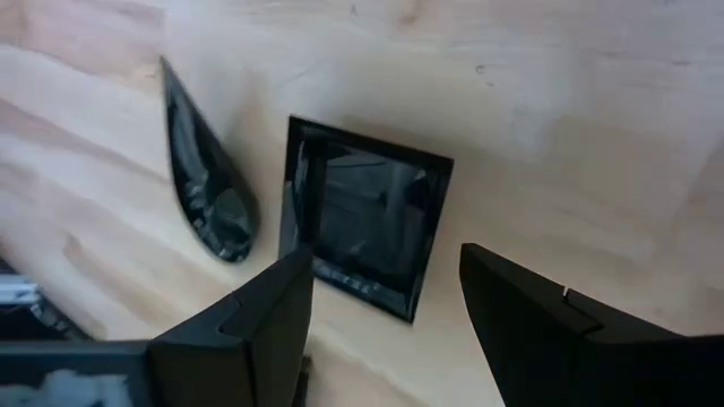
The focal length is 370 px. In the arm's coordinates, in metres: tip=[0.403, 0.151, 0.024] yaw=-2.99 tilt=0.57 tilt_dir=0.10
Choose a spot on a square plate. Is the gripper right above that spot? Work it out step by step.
Square plate: at (365, 217)
Spot straight below the gripper: (425, 235)
Offset right in the image ≈ -0.023 m
Offset up in the image ≈ 0.002 m
Image right, in the arm's axes = (cos(yaw), sin(yaw)) = (cos(-2.99), sin(-2.99)) = (-0.989, -0.151)
Image up, in the arm's axes = (-sin(yaw), cos(yaw)) = (0.151, -0.989)
Move = offset right × image right + offset up × image up = -0.023 × (-0.989, -0.151) + 0.002 × (0.151, -0.989) = (0.023, 0.001) m
Target = tip + move = (0.403, 0.151) + (0.023, 0.001) = (0.426, 0.152) m
Distance to move = √(0.023² + 0.001²) = 0.023 m
Lined up (within 0.02 m)? 0.023 ≥ 0.02, so no
